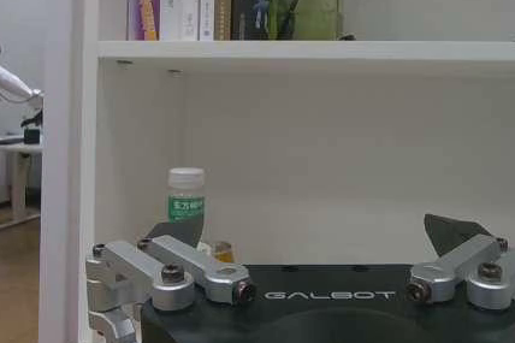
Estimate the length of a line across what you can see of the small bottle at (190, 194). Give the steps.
Actual size: about 3.8 cm
Edges: (169, 194), (203, 194)
Size in pixels = 203 - 169 = 34 px
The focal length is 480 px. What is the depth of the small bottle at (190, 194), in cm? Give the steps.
Depth = focal length * actual size / size in pixels = 480 * 3.8 / 34 = 53.6 cm
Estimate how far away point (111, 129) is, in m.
0.553
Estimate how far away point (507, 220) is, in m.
0.664
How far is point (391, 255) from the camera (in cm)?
69.3
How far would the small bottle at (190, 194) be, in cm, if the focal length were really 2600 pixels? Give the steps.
Depth = focal length * actual size / size in pixels = 2600 * 3.8 / 34 = 290.6 cm
